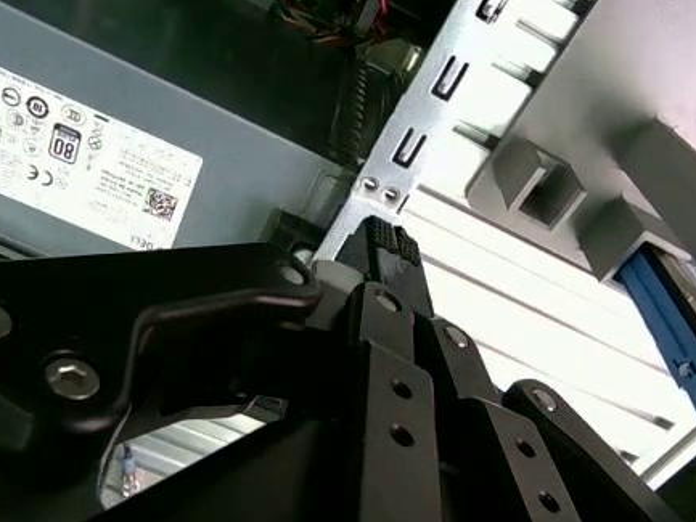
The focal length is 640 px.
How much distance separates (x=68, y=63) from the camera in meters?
0.19

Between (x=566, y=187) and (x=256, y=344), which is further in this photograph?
(x=566, y=187)

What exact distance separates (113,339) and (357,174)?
121 mm

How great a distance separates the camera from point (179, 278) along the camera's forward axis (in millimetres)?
98

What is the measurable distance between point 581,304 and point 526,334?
40mm

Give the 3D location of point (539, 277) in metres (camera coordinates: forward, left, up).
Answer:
(0.402, -0.121, -0.011)

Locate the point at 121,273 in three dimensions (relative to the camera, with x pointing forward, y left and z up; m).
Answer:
(0.093, 0.033, -0.002)

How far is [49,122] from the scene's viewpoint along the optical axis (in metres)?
0.20

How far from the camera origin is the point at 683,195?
288 mm

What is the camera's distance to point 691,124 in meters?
0.34

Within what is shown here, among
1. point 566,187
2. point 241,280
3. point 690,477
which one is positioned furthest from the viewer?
point 690,477

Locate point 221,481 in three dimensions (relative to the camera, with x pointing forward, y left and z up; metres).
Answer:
(0.073, 0.015, -0.026)

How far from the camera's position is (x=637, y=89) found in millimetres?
337

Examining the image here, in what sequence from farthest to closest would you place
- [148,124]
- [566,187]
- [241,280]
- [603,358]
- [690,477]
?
1. [690,477]
2. [603,358]
3. [566,187]
4. [148,124]
5. [241,280]

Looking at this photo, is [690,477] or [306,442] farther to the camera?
[690,477]

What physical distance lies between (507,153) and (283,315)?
0.28 meters

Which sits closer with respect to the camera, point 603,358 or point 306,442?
point 306,442

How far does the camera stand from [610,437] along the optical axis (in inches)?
18.40

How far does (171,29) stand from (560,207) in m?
0.21

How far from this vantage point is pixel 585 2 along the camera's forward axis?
324 millimetres

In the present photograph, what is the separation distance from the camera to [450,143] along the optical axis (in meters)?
0.36

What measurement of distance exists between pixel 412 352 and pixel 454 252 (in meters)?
0.29

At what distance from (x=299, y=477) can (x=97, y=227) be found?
16.4 centimetres
